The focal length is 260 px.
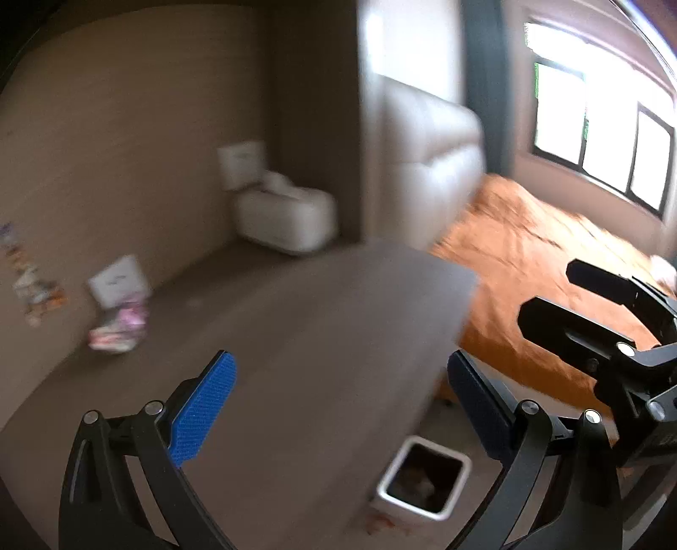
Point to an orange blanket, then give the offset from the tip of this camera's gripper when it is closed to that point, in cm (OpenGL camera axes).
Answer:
(529,271), offset (72.9, 7.9, -66.7)

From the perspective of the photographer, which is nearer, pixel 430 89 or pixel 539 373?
pixel 539 373

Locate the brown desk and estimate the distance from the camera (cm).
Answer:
(296, 339), 28.4 cm

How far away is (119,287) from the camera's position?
30.6 cm

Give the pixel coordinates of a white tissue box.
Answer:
(286, 218)

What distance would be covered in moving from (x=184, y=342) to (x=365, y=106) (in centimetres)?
40.7

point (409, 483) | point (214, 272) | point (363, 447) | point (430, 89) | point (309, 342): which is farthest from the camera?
point (430, 89)

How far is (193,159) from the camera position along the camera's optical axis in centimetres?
35.1

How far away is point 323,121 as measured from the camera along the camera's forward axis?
0.369 metres

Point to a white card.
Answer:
[241, 163]

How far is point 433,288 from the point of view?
1.142 feet

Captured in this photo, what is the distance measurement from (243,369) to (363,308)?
0.160 m

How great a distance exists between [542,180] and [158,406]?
247.4 centimetres

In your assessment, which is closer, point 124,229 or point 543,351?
point 124,229

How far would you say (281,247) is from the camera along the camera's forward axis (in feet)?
1.407

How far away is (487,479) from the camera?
656 millimetres

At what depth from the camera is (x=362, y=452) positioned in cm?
18.0

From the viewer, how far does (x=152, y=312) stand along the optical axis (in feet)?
1.047

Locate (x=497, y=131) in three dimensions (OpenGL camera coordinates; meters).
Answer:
(1.272, 1.206, -1.528)

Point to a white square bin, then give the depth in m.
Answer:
(425, 480), 0.626 m

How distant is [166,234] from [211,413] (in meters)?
0.396

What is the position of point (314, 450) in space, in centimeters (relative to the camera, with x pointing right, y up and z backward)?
(-2.0, -13.8, -18.2)
